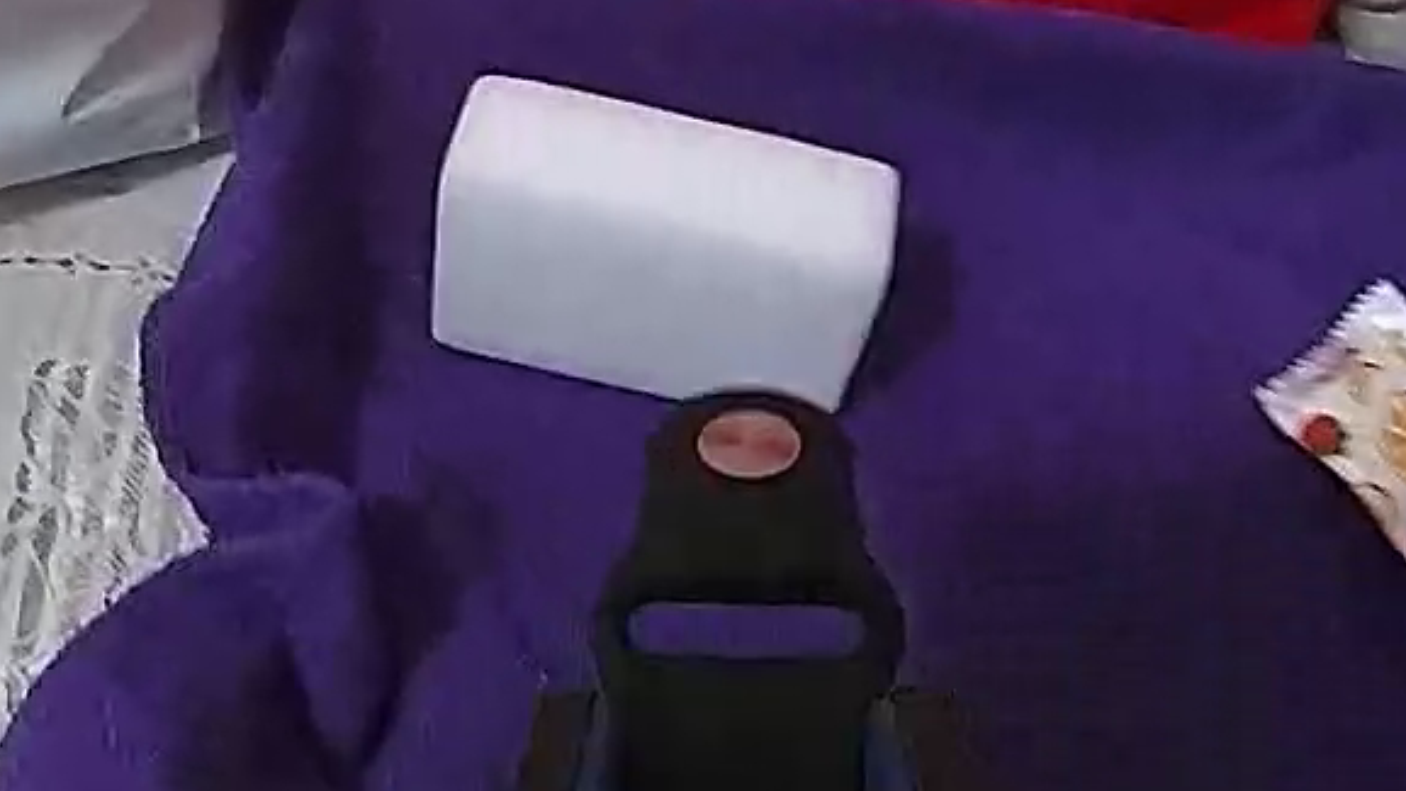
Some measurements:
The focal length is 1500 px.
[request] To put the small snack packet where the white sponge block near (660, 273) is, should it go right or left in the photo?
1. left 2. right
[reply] 1.
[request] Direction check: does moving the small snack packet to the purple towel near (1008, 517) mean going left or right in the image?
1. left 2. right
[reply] 1.
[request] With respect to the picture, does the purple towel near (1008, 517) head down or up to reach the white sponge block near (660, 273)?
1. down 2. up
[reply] 2.
